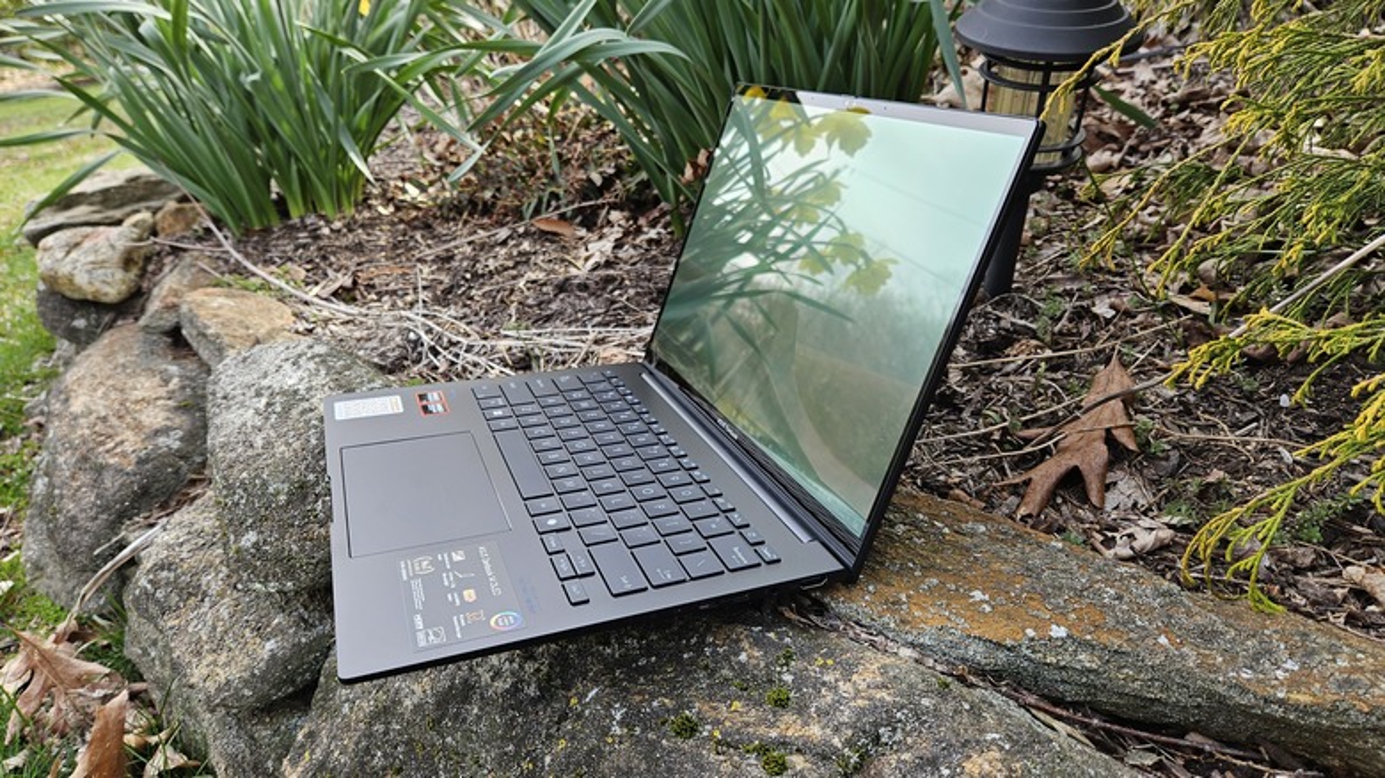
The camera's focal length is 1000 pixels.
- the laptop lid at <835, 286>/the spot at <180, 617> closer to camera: the laptop lid at <835, 286>
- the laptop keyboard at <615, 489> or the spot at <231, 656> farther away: the spot at <231, 656>
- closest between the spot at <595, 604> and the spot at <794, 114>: the spot at <595, 604>
